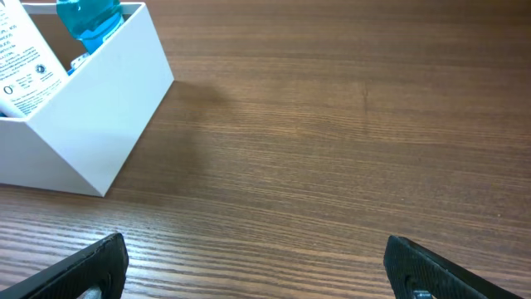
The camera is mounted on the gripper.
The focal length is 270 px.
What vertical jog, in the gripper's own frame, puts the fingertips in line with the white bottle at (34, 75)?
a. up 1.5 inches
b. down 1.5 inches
a
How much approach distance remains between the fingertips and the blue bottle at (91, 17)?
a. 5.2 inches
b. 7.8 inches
b
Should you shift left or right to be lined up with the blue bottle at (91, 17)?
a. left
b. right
a
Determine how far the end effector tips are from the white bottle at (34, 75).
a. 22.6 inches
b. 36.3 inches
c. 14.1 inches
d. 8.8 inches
d
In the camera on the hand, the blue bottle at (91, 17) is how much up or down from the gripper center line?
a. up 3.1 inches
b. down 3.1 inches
a
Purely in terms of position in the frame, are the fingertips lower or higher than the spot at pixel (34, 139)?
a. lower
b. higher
a
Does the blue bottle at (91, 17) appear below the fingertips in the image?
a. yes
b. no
b
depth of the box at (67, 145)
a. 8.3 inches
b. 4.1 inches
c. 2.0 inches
a
